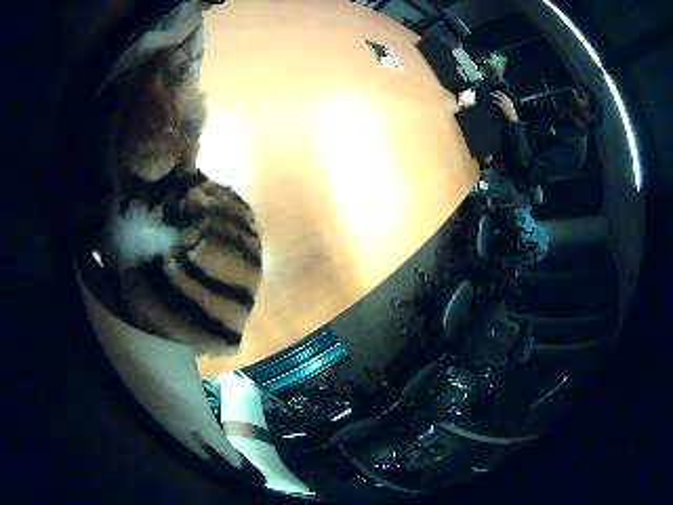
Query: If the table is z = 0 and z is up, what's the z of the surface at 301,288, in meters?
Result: 0.000
